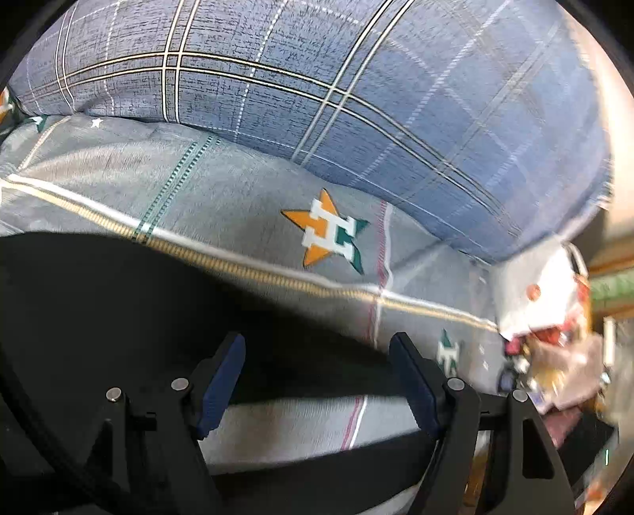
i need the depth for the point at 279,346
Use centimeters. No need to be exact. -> 19
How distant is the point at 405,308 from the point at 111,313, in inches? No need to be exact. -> 11
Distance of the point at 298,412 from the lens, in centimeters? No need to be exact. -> 18
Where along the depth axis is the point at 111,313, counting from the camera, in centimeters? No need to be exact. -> 13
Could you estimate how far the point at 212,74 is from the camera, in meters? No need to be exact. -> 0.14
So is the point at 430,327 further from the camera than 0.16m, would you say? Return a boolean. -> true
